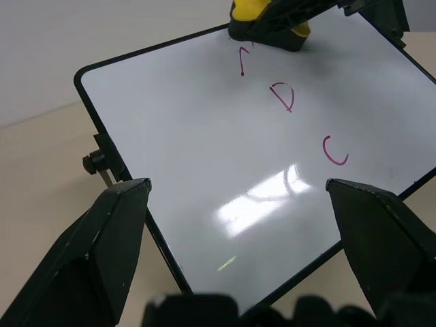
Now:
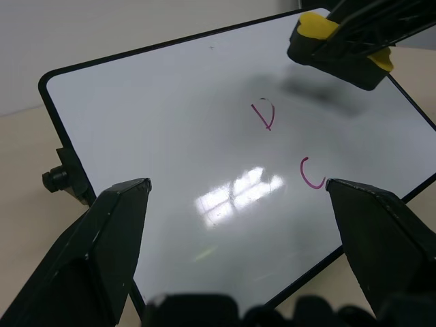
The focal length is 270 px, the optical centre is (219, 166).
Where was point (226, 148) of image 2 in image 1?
[249, 130]
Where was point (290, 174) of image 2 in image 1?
[312, 155]
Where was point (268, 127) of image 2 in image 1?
[289, 109]
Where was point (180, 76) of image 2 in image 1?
[201, 66]
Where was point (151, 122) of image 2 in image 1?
[178, 109]
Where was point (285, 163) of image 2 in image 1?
[306, 142]
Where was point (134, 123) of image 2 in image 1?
[162, 110]
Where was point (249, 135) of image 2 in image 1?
[271, 118]
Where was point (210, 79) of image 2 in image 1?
[230, 67]
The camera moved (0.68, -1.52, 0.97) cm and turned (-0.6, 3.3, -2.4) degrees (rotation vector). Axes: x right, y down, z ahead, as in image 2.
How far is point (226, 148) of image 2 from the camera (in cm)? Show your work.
Same point in image 1: (249, 130)
Lens distortion: small
Without the rotation = (249, 130) rotated by (0.6, -3.3, 2.4) degrees = (235, 128)
Disparity in y = 128 - 148 = -20 px
Pixels from centre = 128 - 166 = -38 px
Depth = (focal length * move down - pixels from centre * move ahead) / disparity = (270 * (-1.52) - (-38) * 0.97) / (-20) = (-410.4 - (-36.86)) / (-20) = -373.54 / (-20) = 18.7 cm
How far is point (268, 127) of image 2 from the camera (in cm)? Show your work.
Same point in image 1: (289, 109)
Lens distortion: small
Without the rotation = (289, 109) rotated by (0.6, -3.3, 2.4) degrees = (275, 109)
Disparity in y = 109 - 127 = -18 px
Pixels from centre = 109 - 166 = -57 px
Depth = (focal length * move down - pixels from centre * move ahead) / disparity = (270 * (-1.52) - (-57) * 0.97) / (-18) = (-410.4 - (-55.29)) / (-18) = -355.11 / (-18) = 19.7 cm
